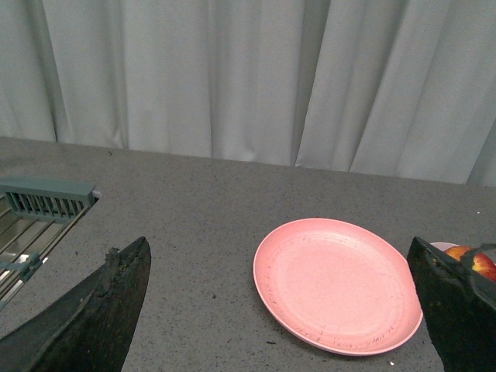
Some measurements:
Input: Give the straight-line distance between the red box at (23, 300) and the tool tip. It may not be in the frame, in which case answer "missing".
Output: missing
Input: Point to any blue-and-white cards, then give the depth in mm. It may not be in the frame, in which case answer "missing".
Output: missing
